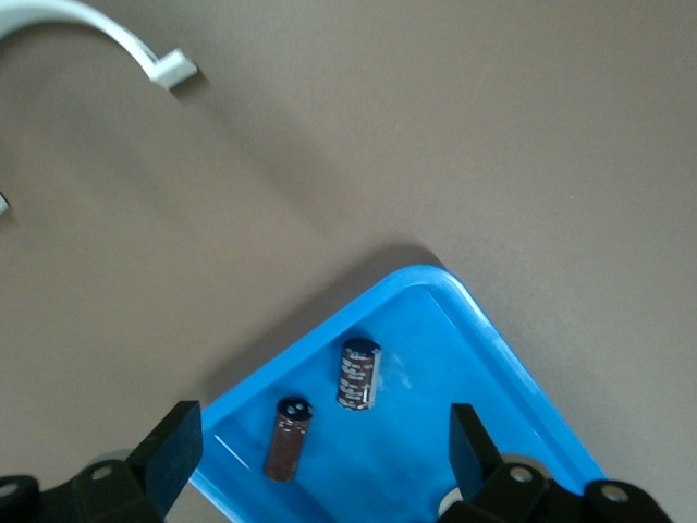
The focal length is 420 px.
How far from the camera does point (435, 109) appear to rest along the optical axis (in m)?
0.283

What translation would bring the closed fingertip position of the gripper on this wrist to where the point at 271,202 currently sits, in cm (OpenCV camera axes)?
(-4.7, -10.8, 13.7)

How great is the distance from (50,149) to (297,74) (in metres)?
0.180

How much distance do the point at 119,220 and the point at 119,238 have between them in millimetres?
13

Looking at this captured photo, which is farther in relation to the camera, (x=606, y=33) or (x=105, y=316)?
(x=105, y=316)

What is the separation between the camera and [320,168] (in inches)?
11.58

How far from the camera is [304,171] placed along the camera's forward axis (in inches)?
11.61

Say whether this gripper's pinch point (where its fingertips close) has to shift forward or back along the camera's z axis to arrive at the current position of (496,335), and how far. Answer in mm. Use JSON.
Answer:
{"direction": "forward", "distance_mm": 128}

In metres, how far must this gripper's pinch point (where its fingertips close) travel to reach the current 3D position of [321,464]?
0.223

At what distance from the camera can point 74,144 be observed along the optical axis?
0.290m

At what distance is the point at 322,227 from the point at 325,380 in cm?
12.4

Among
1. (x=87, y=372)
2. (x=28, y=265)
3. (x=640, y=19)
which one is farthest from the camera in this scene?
(x=87, y=372)

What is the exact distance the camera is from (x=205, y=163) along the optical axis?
0.294m

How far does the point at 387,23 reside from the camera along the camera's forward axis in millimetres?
270

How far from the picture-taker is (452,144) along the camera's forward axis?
28.9 centimetres

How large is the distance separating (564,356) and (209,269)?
0.284m

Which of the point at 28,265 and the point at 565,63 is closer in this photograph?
the point at 565,63

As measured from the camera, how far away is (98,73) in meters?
0.278

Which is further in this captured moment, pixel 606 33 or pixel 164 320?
pixel 164 320

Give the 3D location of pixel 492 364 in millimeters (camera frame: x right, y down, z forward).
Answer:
(105, 73, 313)

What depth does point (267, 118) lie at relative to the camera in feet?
0.936

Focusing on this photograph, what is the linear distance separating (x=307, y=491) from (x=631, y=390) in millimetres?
284

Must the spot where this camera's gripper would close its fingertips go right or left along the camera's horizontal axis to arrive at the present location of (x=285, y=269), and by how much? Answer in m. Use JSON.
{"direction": "left", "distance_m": 0.039}

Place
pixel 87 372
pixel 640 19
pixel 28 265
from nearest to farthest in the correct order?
pixel 640 19 < pixel 28 265 < pixel 87 372

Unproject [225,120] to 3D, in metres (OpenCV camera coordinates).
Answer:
(-0.086, -0.099, 0.286)

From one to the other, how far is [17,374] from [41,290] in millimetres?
80

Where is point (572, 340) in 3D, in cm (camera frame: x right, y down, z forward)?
(17.3, 5.8, 32.8)
